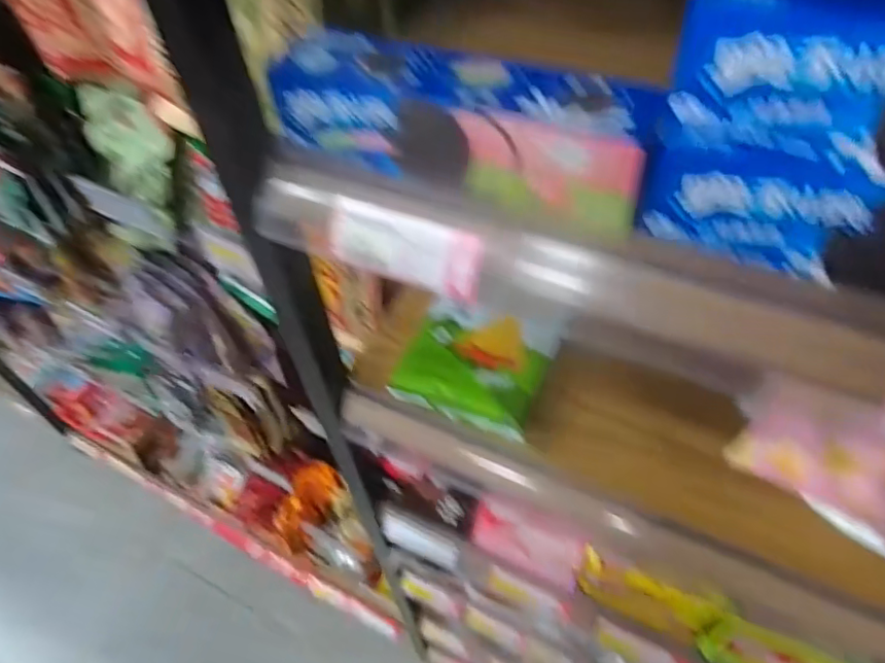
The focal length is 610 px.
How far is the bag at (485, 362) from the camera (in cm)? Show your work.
Edge pixels: (413, 337), (539, 386)
True size: about 11.4 cm
Size in the image = sqrt((539 - 413)^2 + (386 - 337)^2) = 135 px
Distance from the camera = focal length * true size / size in the image = 610 * 11.4 / 135 = 51.5 cm
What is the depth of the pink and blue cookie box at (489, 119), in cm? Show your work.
Edge pixels: (267, 79), (645, 163)
True size: about 20.1 cm
Size in the image = sqrt((645 - 267)^2 + (163 - 79)^2) = 387 px
Distance from the camera = focal length * true size / size in the image = 610 * 20.1 / 387 = 31.7 cm
